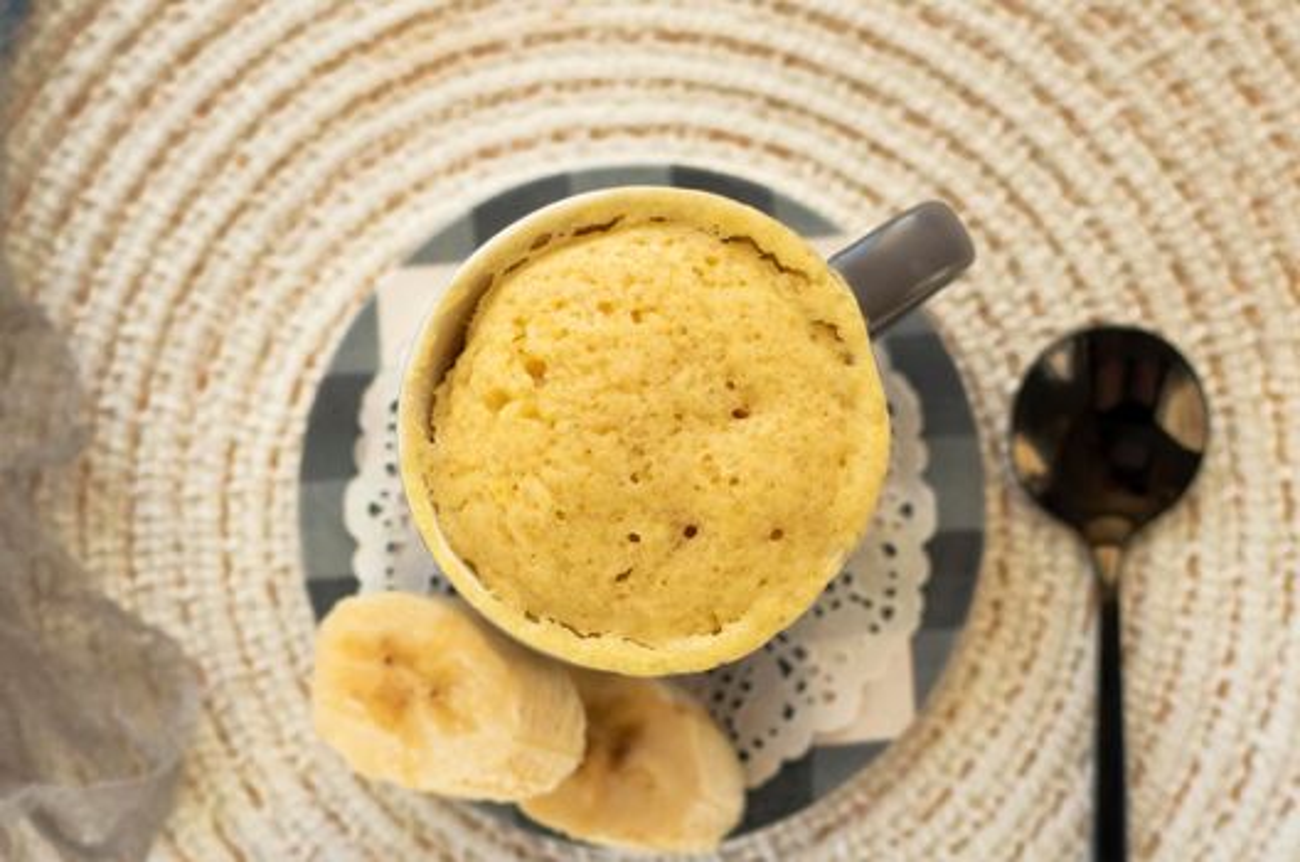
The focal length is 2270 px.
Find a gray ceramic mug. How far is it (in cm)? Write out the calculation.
Pixel: (441, 341)
Edges: (427, 543), (939, 203)
Size in pixels = sqrt((939 - 427)^2 + (543 - 203)^2) = 615 px
Real size ≈ 10.5 cm
Distance = focal length * real size / size in pixels = 2270 * 10.5 / 615 = 38.8 cm
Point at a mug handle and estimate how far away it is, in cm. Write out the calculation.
Pixel: (904, 262)
Edges: (858, 296), (961, 222)
Size in pixels = sqrt((961 - 858)^2 + (296 - 222)^2) = 127 px
Real size ≈ 2.3 cm
Distance = focal length * real size / size in pixels = 2270 * 2.3 / 127 = 41.1 cm
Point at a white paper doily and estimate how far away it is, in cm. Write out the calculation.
Pixel: (764, 678)
Edges: (345, 511), (912, 629)
Size in pixels = sqrt((912 - 345)^2 + (629 - 511)^2) = 579 px
Real size ≈ 11.9 cm
Distance = focal length * real size / size in pixels = 2270 * 11.9 / 579 = 46.7 cm
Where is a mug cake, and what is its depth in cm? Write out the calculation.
Pixel: (646, 429)
Edges: (473, 602), (818, 257)
Size in pixels = sqrt((818 - 473)^2 + (602 - 257)^2) = 488 px
Real size ≈ 8.2 cm
Distance = focal length * real size / size in pixels = 2270 * 8.2 / 488 = 38.1 cm
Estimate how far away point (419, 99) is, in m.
0.489
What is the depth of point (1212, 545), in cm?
48.9
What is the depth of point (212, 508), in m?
0.488
